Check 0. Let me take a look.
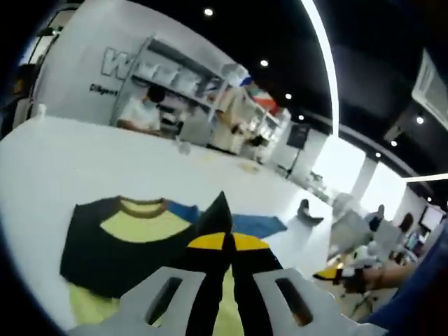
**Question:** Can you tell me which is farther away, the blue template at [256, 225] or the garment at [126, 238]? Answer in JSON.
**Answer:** {"estimate": "blue template"}

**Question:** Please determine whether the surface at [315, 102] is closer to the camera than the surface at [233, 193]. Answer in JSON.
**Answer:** {"estimate": false}

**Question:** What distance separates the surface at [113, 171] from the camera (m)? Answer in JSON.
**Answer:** {"estimate_m": 0.37}

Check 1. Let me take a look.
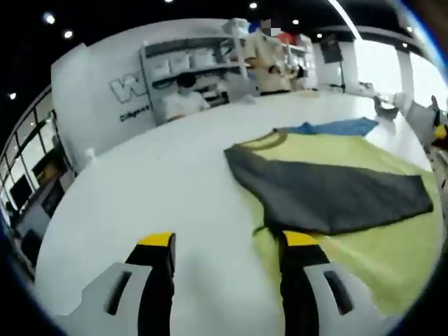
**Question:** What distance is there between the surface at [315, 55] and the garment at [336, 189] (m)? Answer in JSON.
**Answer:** {"estimate_m": 5.48}

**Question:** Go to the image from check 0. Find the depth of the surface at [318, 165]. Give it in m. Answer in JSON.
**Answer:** {"estimate_m": 4.27}

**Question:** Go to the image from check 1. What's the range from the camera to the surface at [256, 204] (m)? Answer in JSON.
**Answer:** {"estimate_m": 0.17}

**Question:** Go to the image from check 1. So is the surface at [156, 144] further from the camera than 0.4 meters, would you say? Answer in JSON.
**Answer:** {"estimate": true}

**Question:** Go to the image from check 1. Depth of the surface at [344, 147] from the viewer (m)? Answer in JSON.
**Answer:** {"estimate_m": 0.23}

